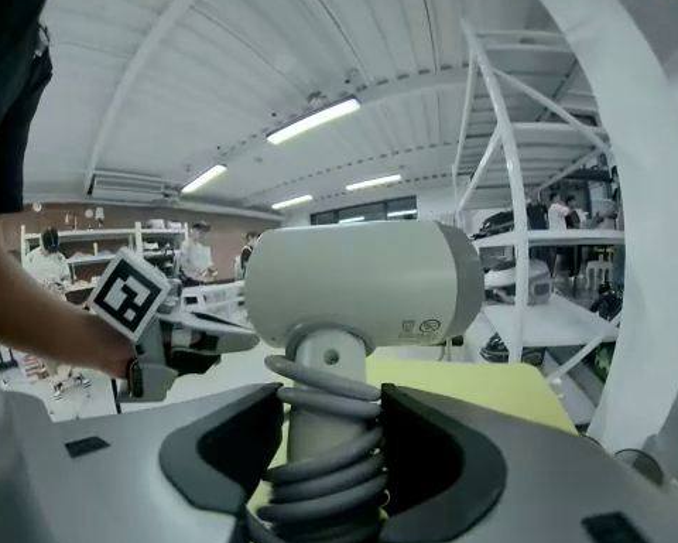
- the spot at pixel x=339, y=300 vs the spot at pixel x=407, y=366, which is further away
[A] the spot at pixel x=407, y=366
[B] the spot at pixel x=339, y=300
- A
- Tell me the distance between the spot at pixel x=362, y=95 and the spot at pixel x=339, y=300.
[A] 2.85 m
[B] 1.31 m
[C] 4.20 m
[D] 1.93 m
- A
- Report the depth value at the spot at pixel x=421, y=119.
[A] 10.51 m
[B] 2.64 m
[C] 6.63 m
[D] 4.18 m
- B
